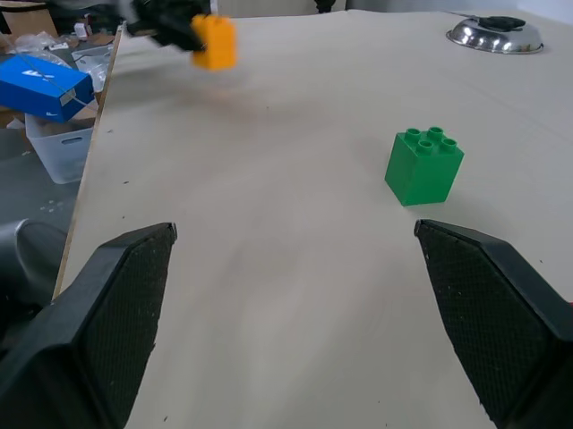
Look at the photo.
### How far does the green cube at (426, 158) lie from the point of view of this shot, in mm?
211 mm

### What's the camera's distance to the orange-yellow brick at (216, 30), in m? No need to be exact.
0.32 m

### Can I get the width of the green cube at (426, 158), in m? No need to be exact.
0.04 m

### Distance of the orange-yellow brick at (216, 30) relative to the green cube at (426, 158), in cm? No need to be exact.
23 cm

